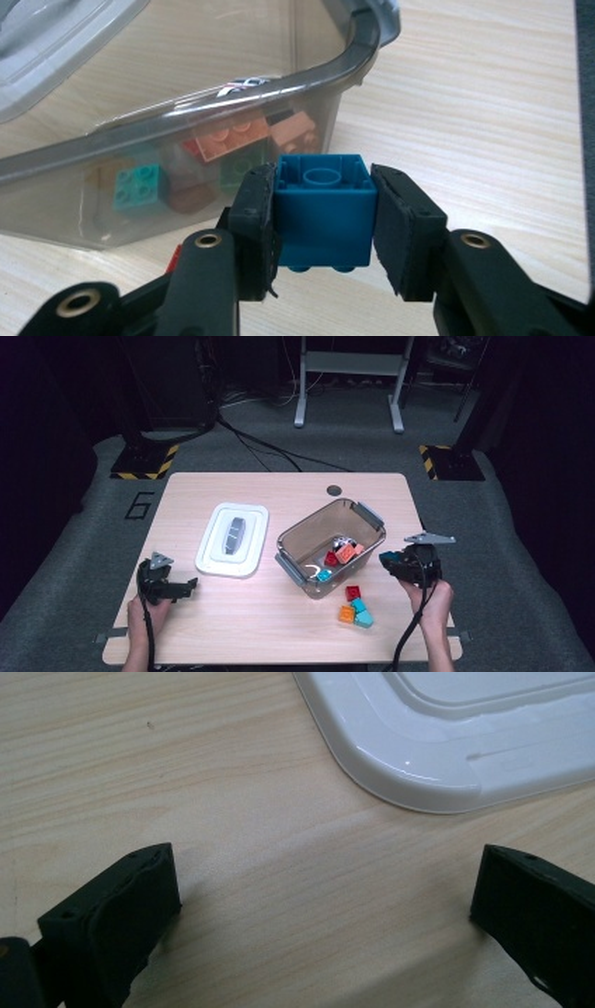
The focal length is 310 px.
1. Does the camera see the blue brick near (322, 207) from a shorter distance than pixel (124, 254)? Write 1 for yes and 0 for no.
1
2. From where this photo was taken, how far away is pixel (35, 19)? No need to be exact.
36 cm
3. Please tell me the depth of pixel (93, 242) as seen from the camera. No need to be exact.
20 cm
